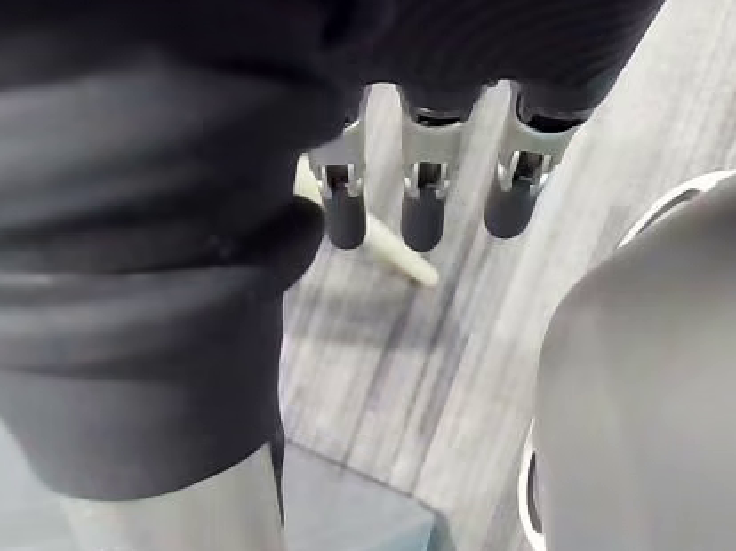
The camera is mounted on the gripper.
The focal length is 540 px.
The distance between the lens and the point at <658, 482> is 3.1 inches.
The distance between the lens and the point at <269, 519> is 3.1 inches.
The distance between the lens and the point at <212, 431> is 2.6 inches.
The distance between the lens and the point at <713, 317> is 3.2 inches.
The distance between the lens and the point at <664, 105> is 22.7 inches.
